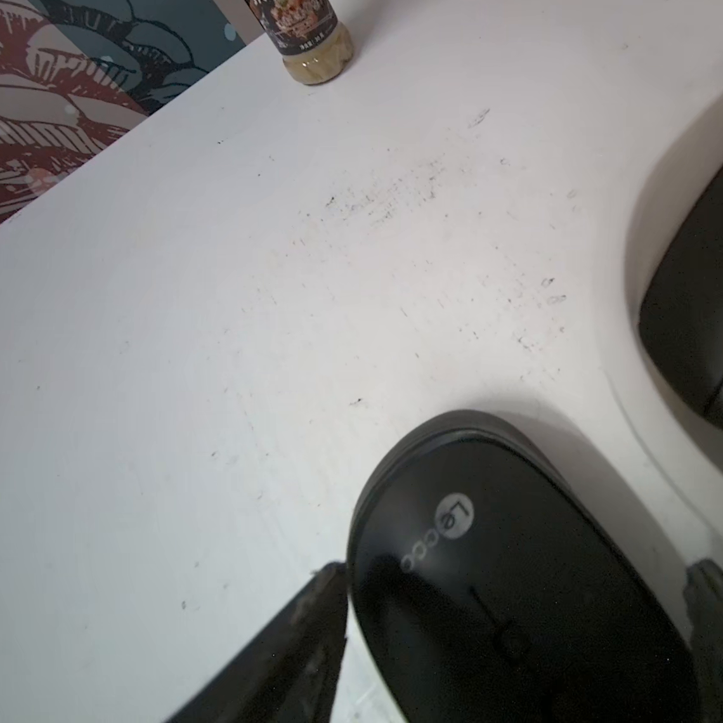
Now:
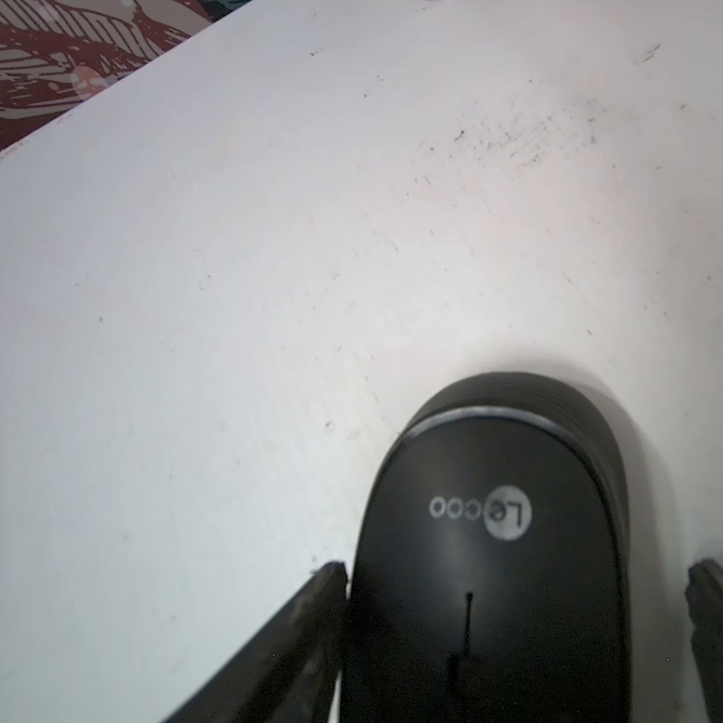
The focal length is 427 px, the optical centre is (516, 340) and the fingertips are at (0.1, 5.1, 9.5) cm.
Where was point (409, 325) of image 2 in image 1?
[281, 364]
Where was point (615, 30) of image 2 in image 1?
[454, 99]
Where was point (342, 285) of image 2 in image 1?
[231, 337]
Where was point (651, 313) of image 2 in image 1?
[464, 334]
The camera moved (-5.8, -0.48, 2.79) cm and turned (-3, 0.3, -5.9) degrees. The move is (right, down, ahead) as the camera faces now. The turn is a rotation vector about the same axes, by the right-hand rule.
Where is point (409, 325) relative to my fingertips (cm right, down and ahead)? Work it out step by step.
Same point in image 1: (281, 364)
Lens distortion: small
With the camera's turn undone = (281, 364) rotated by (3, -0.3, 5.9) degrees = (278, 317)
Shift in x = 278 − 409 = -131 px
Pixels from centre = 278 − 516 = -238 px
Depth = (focal length × move right − pixels from centre × move ahead) / shift = (427 × (-5.8) − (-238) × 2.79) / (-131) = (-2476.6 − (-664.02)) / (-131) = -1812.58 / (-131) = 13.8 cm
Right of the camera = (x − centre x) × depth / focal length = (409 − 516) × 13.8 / 427 = -3.5 cm
Down from the camera = (y − centre y) × depth / focal length = (325 − 340) × 13.8 / 427 = -0.5 cm
From the fingertips = (right, down, depth) − fingertips = (-3.5, -0.5, 13.8) − (0.1, 5.1, 9.5) = (-3.6, -5.6, 4.3) cm
Between the fingers? no
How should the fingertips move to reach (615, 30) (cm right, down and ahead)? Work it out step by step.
Same point in image 1: (454, 99)
Lens distortion: small
With the camera's turn undone = (454, 99) rotated by (3, -0.3, 5.9) degrees = (477, 63)
Shift in x = 477 − 615 = -138 px
Pixels from centre = 477 − 516 = -39 px
Depth = (focal length × move right − pixels from centre × move ahead) / shift = (427 × (-5.8) − (-39) × 2.79) / (-138) = (-2476.6 − (-108.81)) / (-138) = -2367.79 / (-138) = 17.2 cm
Right of the camera ≈ 4.0 cm
Down from the camera ≈ -11.6 cm
From the fingertips = (right, down, depth) − fingertips = (4.0, -11.6, 17.2) − (0.1, 5.1, 9.5) = (3.9, -16.7, 7.7) cm
Between the fingers? no
